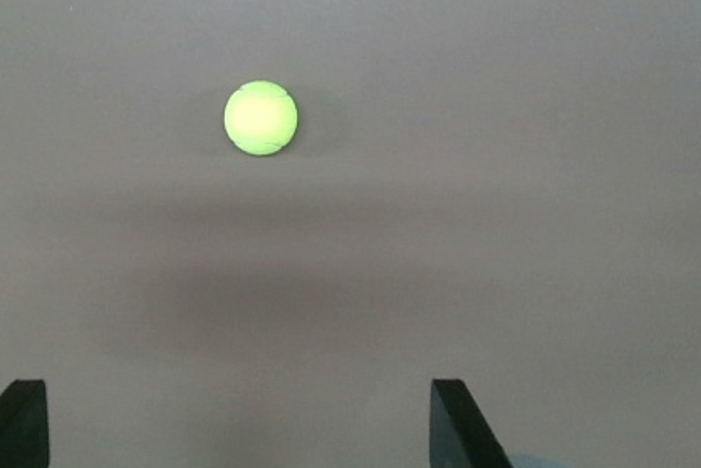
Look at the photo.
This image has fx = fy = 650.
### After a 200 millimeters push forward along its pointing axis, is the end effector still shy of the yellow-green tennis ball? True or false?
True.

